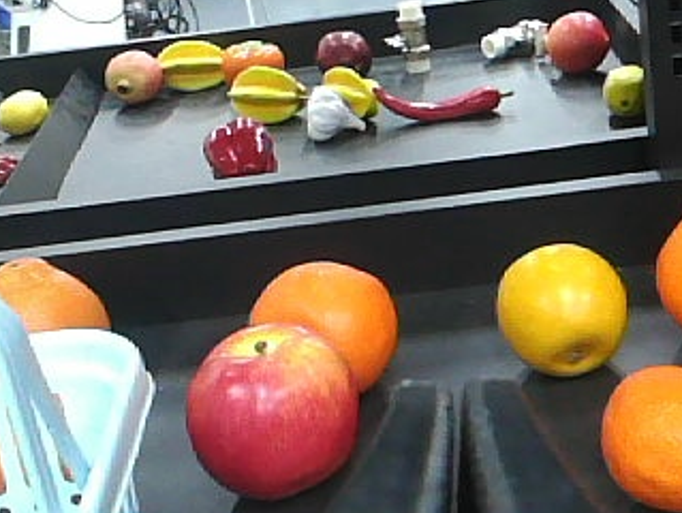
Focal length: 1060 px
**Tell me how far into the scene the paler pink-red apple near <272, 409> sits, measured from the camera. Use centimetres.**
59.0 cm

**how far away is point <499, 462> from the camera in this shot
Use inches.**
3.8 in

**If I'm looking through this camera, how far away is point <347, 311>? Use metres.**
0.687 m

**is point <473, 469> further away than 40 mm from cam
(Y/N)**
Y

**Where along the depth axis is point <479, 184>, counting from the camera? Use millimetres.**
925 mm

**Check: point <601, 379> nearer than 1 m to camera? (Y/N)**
Y

